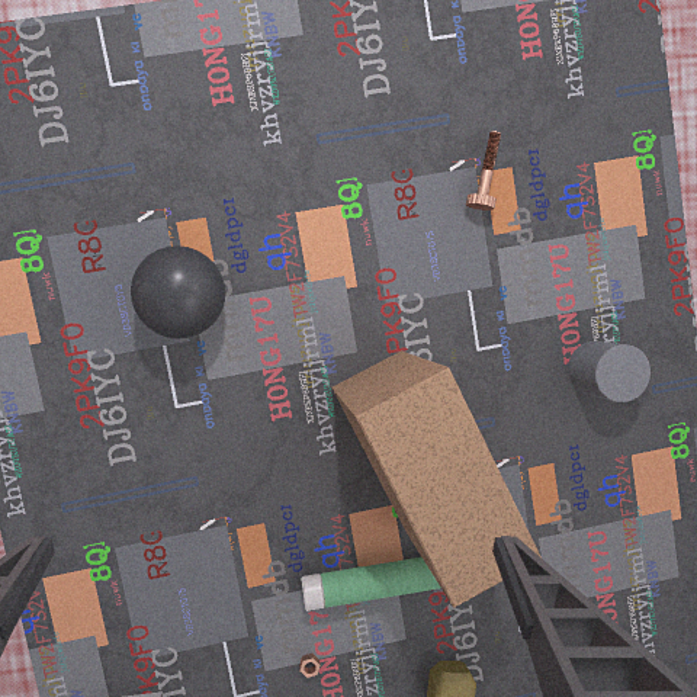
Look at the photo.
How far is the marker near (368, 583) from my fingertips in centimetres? 19.2 cm
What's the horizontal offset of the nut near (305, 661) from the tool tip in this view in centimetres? 0.3 cm right
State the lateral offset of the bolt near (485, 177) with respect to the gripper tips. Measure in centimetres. 9.3 cm right
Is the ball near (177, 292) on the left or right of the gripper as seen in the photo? left
